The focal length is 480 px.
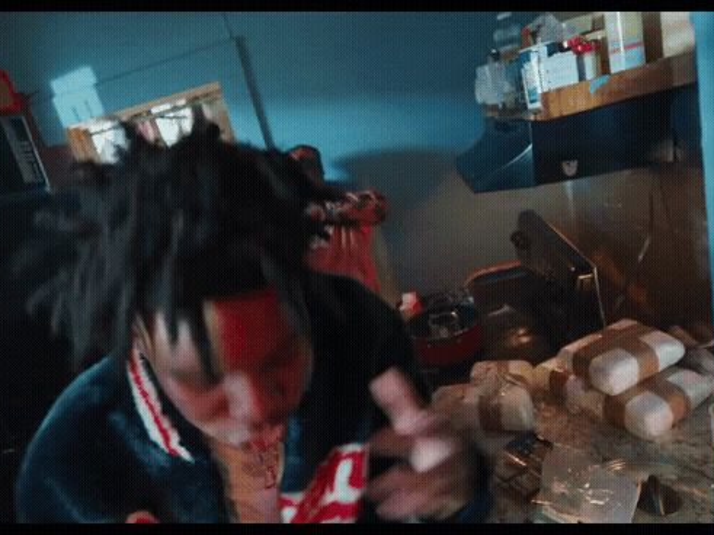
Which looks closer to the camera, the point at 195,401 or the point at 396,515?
the point at 195,401

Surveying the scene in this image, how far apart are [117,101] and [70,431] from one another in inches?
76.7

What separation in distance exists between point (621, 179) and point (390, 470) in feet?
3.31

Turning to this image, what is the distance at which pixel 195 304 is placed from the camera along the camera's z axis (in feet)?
1.11

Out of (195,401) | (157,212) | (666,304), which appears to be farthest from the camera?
(666,304)

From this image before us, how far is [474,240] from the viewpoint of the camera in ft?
6.34

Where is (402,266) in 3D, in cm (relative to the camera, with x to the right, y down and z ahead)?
(19, 0, 205)

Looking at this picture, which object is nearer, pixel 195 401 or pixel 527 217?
pixel 195 401

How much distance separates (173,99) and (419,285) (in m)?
1.29

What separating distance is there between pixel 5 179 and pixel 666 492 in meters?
1.59

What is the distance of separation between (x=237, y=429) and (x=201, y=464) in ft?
0.37

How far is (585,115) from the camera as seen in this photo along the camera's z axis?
0.87m

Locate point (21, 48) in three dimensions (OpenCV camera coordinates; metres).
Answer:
(-1.48, -0.97, 2.10)

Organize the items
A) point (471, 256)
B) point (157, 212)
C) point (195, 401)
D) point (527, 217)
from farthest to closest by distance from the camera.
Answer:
point (471, 256) → point (527, 217) → point (195, 401) → point (157, 212)

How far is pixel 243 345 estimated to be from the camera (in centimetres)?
35

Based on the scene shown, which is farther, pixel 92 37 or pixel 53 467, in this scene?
pixel 92 37

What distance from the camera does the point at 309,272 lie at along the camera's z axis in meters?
0.41

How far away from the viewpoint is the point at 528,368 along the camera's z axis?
949 mm

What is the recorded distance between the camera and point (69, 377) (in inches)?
47.4

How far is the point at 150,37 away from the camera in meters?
1.96

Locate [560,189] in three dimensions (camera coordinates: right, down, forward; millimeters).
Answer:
(683, -261, 1609)

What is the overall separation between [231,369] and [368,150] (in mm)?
1699

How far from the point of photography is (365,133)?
6.33ft
